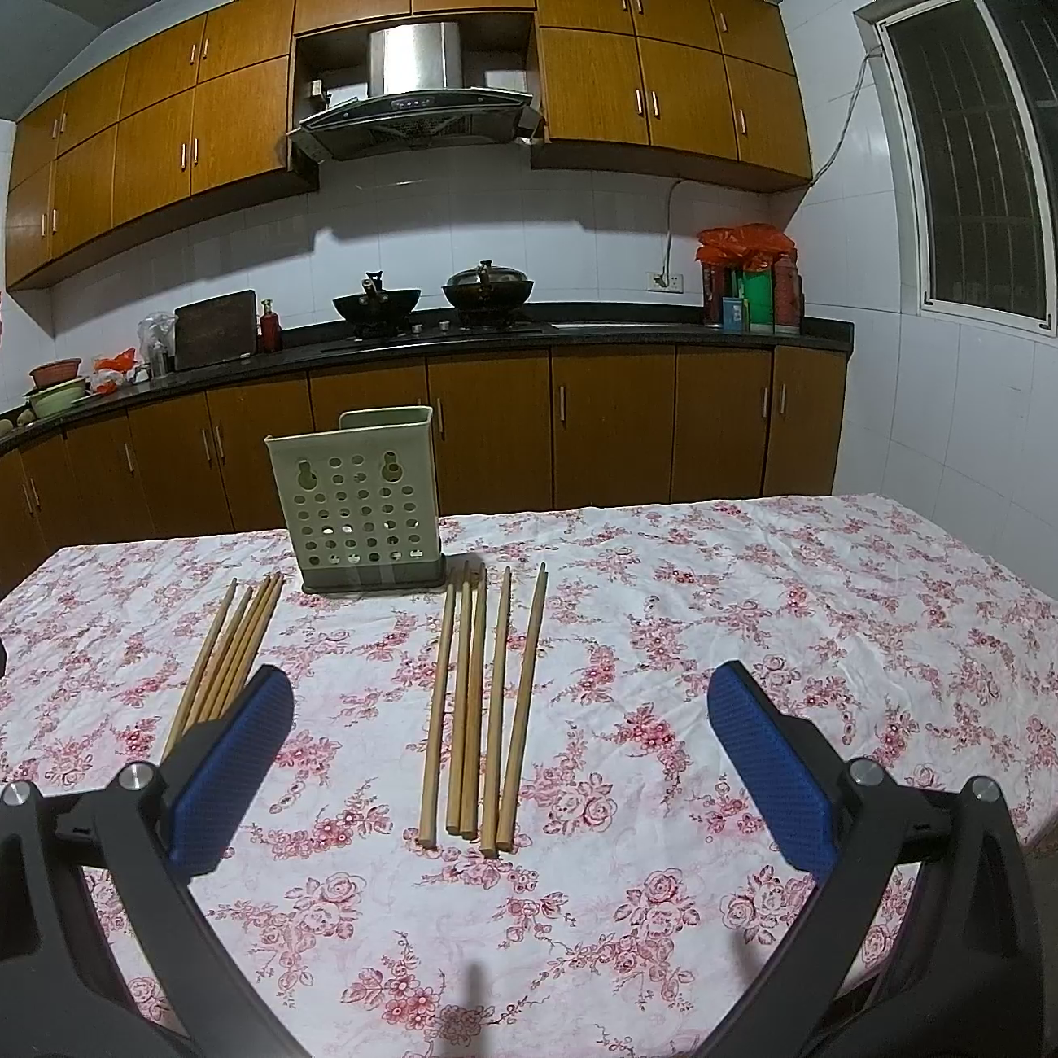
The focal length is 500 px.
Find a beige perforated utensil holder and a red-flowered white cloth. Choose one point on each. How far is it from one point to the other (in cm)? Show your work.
Beige perforated utensil holder: pixel (359, 497), depth ~ 39.1 cm
Red-flowered white cloth: pixel (644, 898), depth ~ 17.3 cm
Offset in the image plane ~ 26.1 cm
Depth offset = 39.1 - 17.3 = 21.8 cm
Distance = sqrt(offset in the image plane**2 + depth offset**2) = sqrt(26.1**2 + 21.8**2) = 34.0 cm
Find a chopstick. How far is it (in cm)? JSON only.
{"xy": [539, 589], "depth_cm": 41.5}
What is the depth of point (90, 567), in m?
0.48
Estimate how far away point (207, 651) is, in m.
0.34
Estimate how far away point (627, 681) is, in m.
0.31
